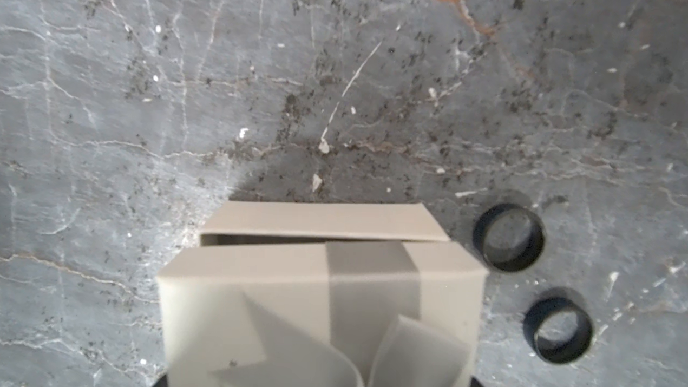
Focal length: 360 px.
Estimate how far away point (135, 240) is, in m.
0.134
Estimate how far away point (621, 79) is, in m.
0.122
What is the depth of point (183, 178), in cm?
12.9
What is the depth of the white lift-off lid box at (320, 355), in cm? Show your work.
Real span ≈ 6.7 cm
Edges: (165, 355), (473, 355)
Apparent span = 473 - 165 = 308 px
Depth = focal length × real span / apparent span = 360 × 6.7 / 308 = 7.8 cm
